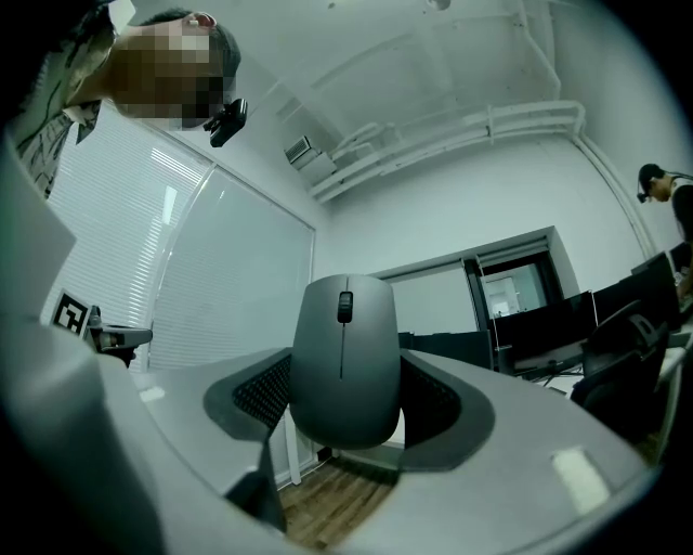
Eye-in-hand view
[request] Is the point at (292, 134) farther from the camera than the point at (420, 232), or is it the other way around?
[reply] The point at (292, 134)
[request] Could you work out the distance between the point at (397, 142) and the point at (292, 134)? Use metres. Roughly is fine.
[reply] About 1.4 meters
[request] What's the range from the camera to the point at (397, 142)? Use metres. Roughly is fine.
[reply] About 1.2 meters
[request] Measure the straight-line distance from the point at (291, 326) to the point at (376, 216). Use metres. Roughly is fine.
[reply] About 1.4 meters
